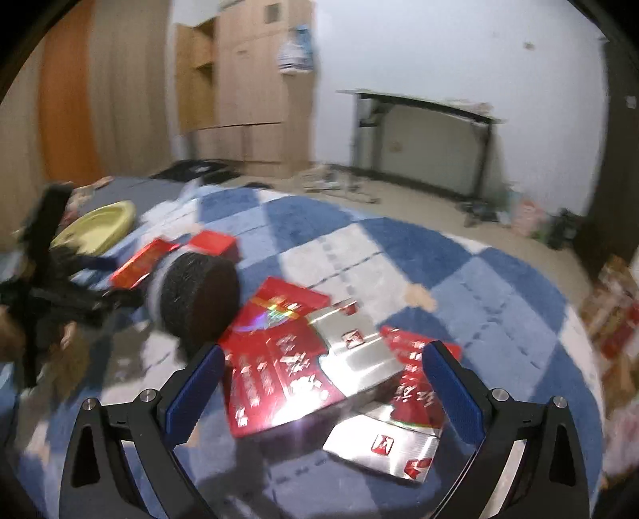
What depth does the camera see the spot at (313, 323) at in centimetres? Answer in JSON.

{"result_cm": 11.4}

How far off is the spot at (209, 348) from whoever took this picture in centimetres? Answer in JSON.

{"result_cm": 9.2}

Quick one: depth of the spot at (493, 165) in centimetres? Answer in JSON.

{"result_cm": 136.0}

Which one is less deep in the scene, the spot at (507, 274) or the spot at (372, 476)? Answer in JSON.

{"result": "spot at (372, 476)"}

